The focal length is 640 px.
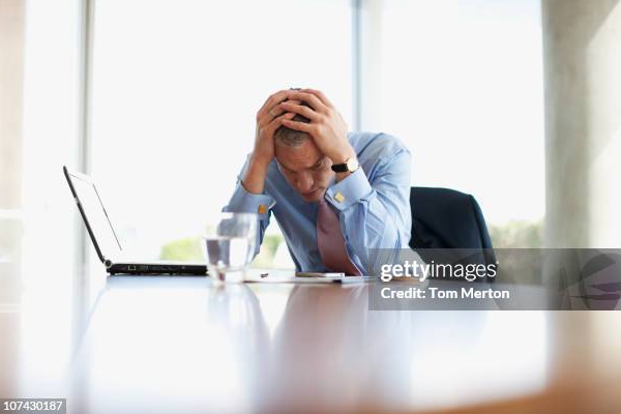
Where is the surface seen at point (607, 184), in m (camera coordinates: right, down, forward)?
(1.61, -0.12, 3.48)

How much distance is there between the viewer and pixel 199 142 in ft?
17.6

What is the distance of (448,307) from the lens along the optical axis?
820 millimetres

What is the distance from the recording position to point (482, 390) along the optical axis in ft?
1.12

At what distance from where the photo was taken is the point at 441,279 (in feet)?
4.90

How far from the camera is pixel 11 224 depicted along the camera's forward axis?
4390mm

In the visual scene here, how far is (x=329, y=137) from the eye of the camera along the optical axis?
5.42 feet

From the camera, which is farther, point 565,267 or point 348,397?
point 565,267

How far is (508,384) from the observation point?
0.36m

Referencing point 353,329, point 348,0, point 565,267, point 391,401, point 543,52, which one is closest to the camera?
point 391,401

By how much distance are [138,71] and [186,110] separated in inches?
19.8

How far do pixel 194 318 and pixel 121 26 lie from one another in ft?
16.7

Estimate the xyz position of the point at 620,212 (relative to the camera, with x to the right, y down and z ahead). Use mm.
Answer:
(1650, 30, 3407)

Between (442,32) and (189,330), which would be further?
(442,32)

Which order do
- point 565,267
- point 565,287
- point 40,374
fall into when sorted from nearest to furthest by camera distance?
point 40,374 → point 565,287 → point 565,267

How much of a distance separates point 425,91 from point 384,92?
59cm

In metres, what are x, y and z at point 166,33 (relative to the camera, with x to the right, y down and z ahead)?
(-1.20, -1.44, 5.34)

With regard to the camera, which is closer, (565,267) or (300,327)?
(300,327)

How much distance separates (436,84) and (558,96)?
1326mm

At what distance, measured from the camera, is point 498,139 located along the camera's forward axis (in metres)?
4.32

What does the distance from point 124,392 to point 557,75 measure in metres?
3.91

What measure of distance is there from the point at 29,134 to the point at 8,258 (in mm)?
873

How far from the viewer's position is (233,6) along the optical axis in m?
5.54
